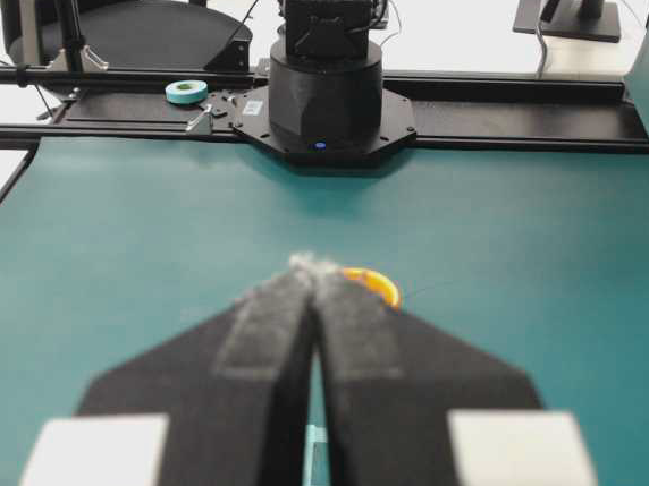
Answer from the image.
the surface at (533, 104) depth (from camera) - 100.9 centimeters
the surface at (70, 331) depth (from camera) - 58.5 centimeters
the surface at (350, 44) depth (from camera) - 79.1 centimeters
the surface at (222, 239) depth (from camera) - 70.8 centimeters
the surface at (630, 300) depth (from camera) - 63.7 centimeters
the surface at (342, 85) depth (from camera) - 81.7 centimeters
measured distance the surface at (222, 239) to the surface at (342, 85) - 23.4 centimeters
